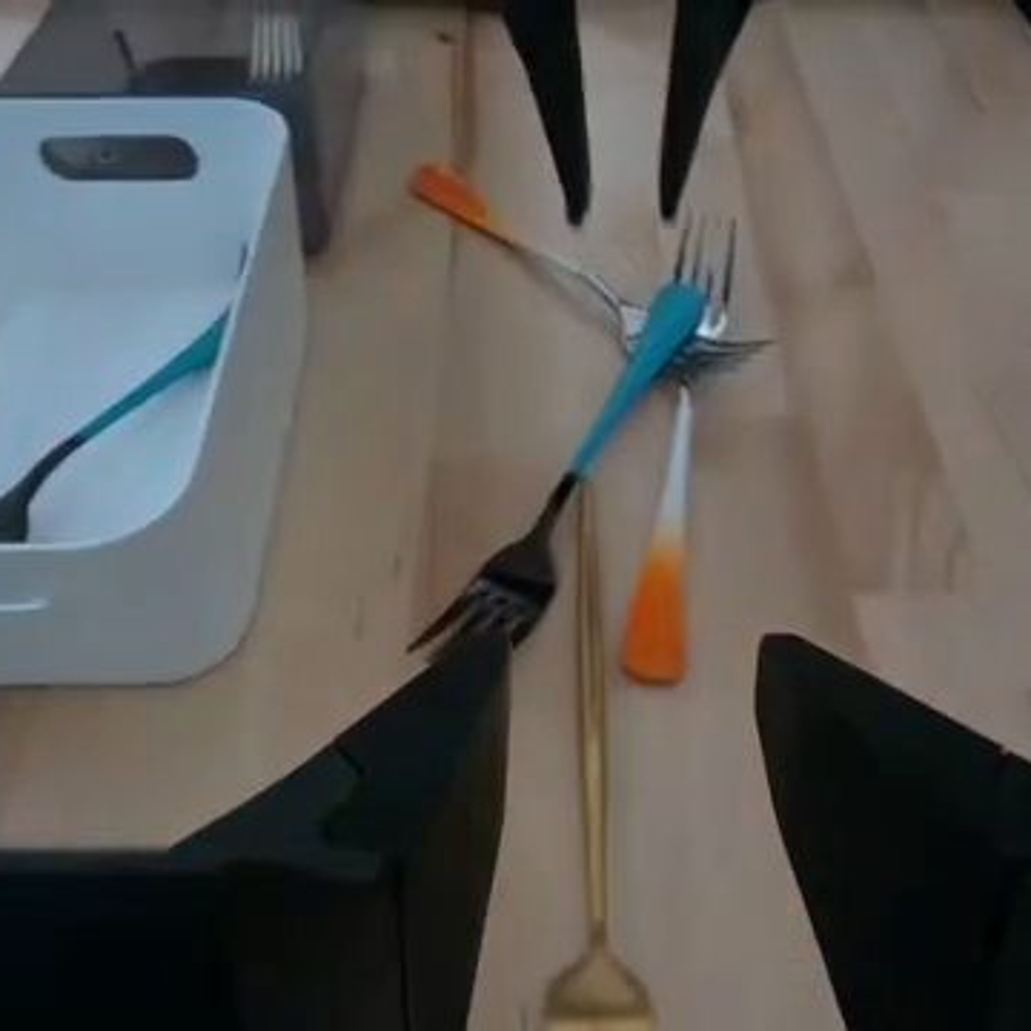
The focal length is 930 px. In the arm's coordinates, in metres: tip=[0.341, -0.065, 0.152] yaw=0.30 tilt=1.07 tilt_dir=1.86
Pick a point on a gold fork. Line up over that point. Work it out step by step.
Gold fork: at (594, 992)
Going straight down, the gripper lands at: (593, 1026)
Gap right in the image ≈ 0.000 m
Gap up in the image ≈ 0.007 m
Image right, in the arm's axes = (cos(yaw), sin(yaw)) = (cos(0.30), sin(0.30)) = (0.955, 0.296)
Image up, in the arm's axes = (-sin(yaw), cos(yaw)) = (-0.296, 0.955)
Move = gap right × image right + gap up × image up = 0.000 × (0.955, 0.296) + 0.007 × (-0.296, 0.955) = (-0.002, 0.007) m
New position = tip + move = (0.341, -0.065) + (-0.002, 0.007) = (0.339, -0.058) m
Distance to move = √((-0.002)² + 0.007²) = 0.007 m
Lined up to begin with (within 0.02 m)? 0.007 < 0.02, so yes
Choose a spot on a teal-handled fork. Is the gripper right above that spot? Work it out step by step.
Teal-handled fork: at (505, 599)
Going straight down, the gripper lands at: (593, 1026)
Gap right in the image ≈ -0.027 m
Gap up in the image ≈ 0.121 m
Image right, in the arm's axes = (cos(yaw), sin(yaw)) = (cos(0.30), sin(0.30)) = (0.955, 0.296)
Image up, in the arm's axes = (-sin(yaw), cos(yaw)) = (-0.296, 0.955)
Move = gap right × image right + gap up × image up = -0.027 × (0.955, 0.296) + 0.121 × (-0.296, 0.955) = (-0.062, 0.108) m
New position = tip + move = (0.341, -0.065) + (-0.062, 0.108) = (0.279, 0.043) m
Distance to move = √((-0.062)² + 0.108²) = 0.125 m
Lined up (within 0.02 m)? 0.125 ≥ 0.02, so no
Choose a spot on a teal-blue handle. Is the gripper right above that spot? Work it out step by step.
Teal-blue handle: at (677, 310)
Going straight down, the gripper lands at: (593, 1026)
Gap right in the image ≈ 0.035 m
Gap up in the image ≈ 0.247 m
Image right, in the arm's axes = (cos(yaw), sin(yaw)) = (cos(0.30), sin(0.30)) = (0.955, 0.296)
Image up, in the arm's axes = (-sin(yaw), cos(yaw)) = (-0.296, 0.955)
Move = gap right × image right + gap up × image up = 0.035 × (0.955, 0.296) + 0.247 × (-0.296, 0.955) = (-0.040, 0.246) m
New position = tip + move = (0.341, -0.065) + (-0.040, 0.246) = (0.301, 0.181) m
Distance to move = √((-0.040)² + 0.246²) = 0.249 m
Lined up (within 0.02 m)? 0.249 ≥ 0.02, so no
